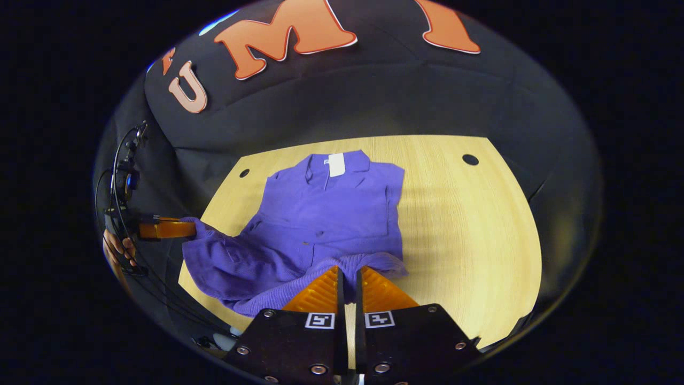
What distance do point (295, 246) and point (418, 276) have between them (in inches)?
9.90

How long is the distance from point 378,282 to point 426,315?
0.167 ft

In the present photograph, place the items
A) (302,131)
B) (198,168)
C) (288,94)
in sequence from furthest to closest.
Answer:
1. (198,168)
2. (302,131)
3. (288,94)

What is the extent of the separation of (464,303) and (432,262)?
4.79 inches

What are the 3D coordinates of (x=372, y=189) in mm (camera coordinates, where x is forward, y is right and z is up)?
(410, 71, 24)

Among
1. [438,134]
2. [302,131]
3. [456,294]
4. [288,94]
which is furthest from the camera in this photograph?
[302,131]

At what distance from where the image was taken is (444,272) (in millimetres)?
243

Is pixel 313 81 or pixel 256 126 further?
pixel 256 126

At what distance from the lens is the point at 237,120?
499 millimetres

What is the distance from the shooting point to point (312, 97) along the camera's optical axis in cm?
41.9

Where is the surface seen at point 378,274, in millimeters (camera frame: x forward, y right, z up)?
(116, 27, -66)

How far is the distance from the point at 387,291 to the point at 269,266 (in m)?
0.240

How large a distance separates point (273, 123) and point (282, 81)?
20.8 cm

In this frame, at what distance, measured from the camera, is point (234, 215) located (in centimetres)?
48.2

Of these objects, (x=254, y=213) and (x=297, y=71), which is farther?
(x=254, y=213)

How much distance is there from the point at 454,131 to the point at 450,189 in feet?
0.935

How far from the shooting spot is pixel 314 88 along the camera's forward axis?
0.386 metres

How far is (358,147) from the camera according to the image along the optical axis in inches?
21.75

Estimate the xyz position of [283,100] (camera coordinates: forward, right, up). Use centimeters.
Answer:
(42.8, -18.4, 34.3)

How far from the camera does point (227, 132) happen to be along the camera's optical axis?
1.826ft

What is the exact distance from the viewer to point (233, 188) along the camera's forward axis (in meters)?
0.591

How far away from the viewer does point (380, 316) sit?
0.063m

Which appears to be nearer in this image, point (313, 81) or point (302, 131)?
point (313, 81)
